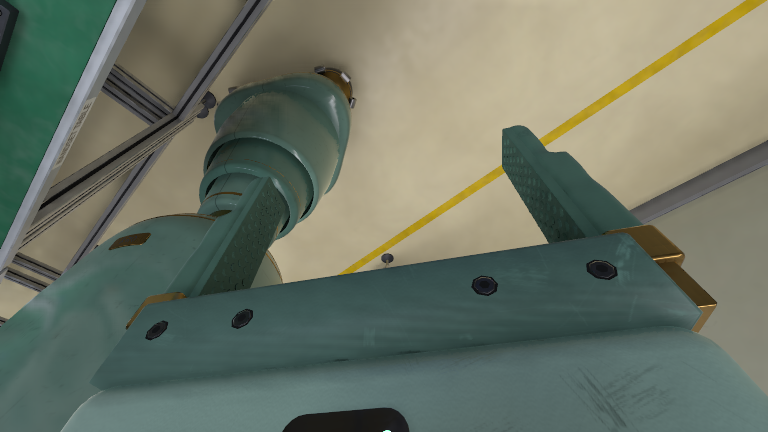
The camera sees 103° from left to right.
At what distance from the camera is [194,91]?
0.990 meters

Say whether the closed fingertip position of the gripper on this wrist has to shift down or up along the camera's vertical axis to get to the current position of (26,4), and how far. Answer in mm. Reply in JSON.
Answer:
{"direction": "up", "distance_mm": 194}

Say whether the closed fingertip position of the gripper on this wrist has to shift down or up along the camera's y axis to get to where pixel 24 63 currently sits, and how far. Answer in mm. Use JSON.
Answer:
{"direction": "up", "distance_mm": 150}

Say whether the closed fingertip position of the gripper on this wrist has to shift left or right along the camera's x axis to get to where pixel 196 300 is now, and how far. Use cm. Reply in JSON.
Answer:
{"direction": "left", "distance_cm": 4.5}

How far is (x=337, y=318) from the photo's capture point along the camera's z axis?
60mm

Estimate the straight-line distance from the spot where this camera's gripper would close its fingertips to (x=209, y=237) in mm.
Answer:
80

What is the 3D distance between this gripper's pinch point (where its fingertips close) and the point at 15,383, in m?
0.428

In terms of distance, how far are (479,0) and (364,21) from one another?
39.1cm

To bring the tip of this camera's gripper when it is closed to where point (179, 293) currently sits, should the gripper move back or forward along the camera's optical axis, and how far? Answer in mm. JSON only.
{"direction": "back", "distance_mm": 59}

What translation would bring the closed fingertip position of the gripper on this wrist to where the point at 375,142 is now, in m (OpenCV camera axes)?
(-0.037, -0.297, 1.190)

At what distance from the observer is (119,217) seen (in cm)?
159.8

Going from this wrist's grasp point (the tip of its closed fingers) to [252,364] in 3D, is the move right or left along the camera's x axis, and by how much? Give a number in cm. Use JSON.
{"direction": "left", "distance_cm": 2.4}

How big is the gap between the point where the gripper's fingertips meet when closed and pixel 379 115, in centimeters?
118.5

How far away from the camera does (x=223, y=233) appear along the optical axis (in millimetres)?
118

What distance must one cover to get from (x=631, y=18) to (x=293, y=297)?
1.492 m

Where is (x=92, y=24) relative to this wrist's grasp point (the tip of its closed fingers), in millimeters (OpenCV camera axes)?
(-307, -180, 175)

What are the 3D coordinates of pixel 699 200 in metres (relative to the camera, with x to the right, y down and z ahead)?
(1.405, -0.069, 1.379)

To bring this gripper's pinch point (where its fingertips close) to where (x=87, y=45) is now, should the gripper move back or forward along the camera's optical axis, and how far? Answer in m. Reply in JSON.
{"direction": "forward", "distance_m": 0.187}

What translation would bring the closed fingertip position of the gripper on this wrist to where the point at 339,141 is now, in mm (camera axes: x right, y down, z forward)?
(-153, -234, 913)

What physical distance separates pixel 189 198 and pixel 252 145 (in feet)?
3.275
